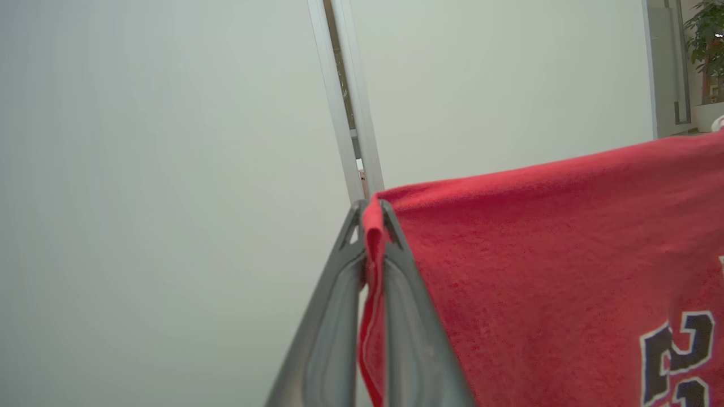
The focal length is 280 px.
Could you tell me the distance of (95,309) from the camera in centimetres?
47.5

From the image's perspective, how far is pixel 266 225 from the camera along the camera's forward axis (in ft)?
1.775

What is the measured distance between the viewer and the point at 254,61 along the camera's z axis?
512 mm

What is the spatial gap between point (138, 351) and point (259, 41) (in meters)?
0.624

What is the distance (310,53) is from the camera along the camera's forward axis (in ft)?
1.765

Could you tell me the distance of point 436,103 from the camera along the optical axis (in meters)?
0.613

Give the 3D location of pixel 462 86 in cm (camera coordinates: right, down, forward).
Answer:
(23.1, -24.8, 62.5)

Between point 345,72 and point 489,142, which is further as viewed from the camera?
point 489,142

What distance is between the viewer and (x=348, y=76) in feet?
1.845

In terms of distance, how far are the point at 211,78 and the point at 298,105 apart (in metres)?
0.160

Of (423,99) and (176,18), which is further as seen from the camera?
(423,99)

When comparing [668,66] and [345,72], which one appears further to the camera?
[668,66]

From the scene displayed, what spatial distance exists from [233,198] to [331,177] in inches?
7.51

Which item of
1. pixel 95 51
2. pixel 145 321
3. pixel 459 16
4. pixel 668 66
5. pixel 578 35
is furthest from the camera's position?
pixel 668 66

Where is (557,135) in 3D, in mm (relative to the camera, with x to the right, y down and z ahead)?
(515, -156, 711)

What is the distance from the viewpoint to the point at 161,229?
49.3 centimetres

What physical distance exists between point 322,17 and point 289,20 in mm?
64

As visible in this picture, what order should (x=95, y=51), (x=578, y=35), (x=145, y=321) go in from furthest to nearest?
(x=578, y=35) > (x=145, y=321) > (x=95, y=51)

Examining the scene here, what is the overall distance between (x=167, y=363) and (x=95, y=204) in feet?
1.063

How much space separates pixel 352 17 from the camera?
55.1cm

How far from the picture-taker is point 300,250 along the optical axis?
56.3cm

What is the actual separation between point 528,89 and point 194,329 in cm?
91.2

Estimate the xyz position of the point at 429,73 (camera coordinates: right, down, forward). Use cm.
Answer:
(15.1, -26.6, 60.3)
